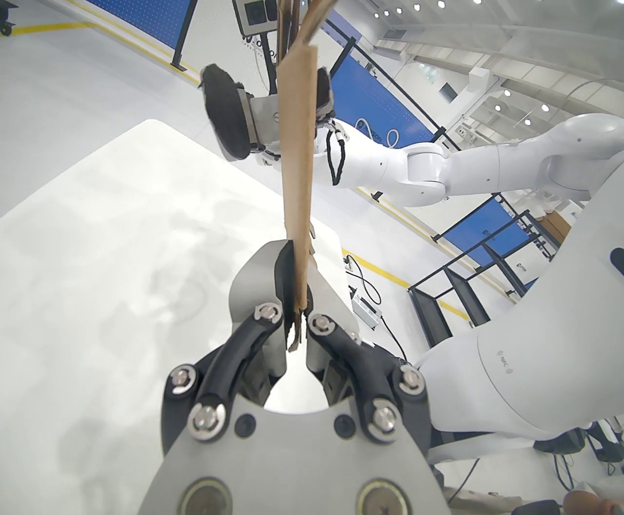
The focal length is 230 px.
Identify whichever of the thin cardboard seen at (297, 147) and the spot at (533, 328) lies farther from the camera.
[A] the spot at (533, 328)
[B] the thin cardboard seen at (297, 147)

A

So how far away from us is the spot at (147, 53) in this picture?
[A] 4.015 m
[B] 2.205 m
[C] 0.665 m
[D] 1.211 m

B

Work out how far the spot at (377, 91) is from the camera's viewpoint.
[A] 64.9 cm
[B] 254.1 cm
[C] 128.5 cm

B

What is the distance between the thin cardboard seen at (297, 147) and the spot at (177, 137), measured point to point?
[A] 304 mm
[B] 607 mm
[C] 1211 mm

B

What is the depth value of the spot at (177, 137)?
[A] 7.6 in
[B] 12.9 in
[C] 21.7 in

C

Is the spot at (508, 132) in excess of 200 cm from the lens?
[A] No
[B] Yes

B

